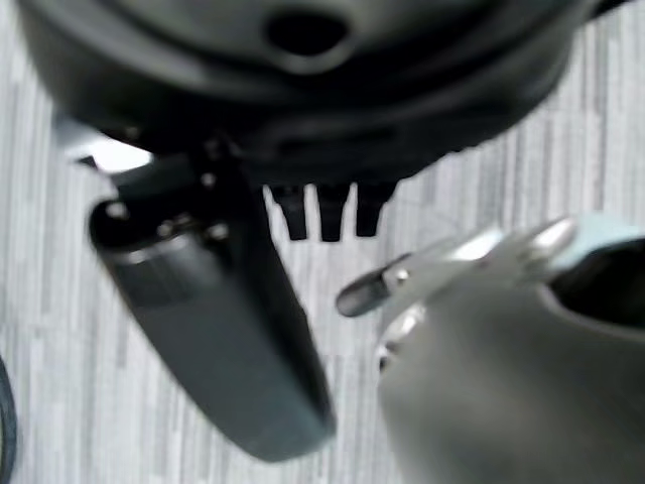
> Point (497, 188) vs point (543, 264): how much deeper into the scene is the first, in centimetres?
43.6 centimetres
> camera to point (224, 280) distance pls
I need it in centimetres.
6.5 centimetres
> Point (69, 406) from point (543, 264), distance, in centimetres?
86.7 centimetres
